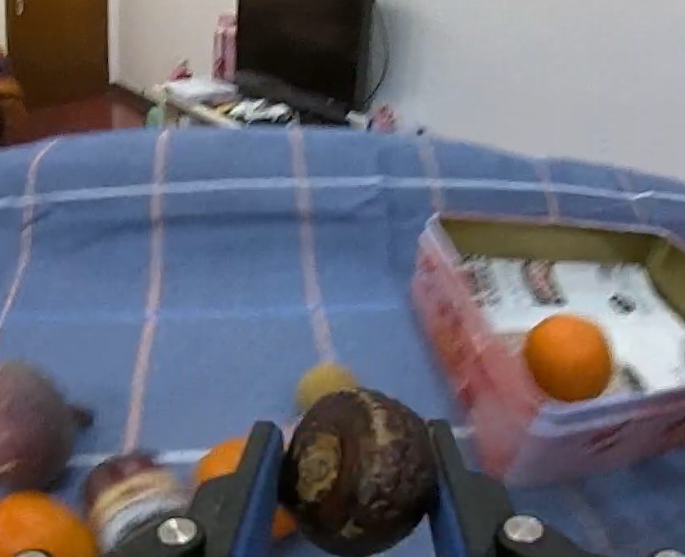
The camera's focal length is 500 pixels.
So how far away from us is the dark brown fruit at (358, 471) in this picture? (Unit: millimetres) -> 92mm
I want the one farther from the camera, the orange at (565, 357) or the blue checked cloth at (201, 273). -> The blue checked cloth
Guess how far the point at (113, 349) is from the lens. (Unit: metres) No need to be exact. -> 0.23m
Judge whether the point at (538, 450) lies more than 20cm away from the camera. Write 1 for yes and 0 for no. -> 0
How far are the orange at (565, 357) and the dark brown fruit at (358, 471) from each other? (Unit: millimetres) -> 154mm
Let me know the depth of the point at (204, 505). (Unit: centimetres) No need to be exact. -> 8cm
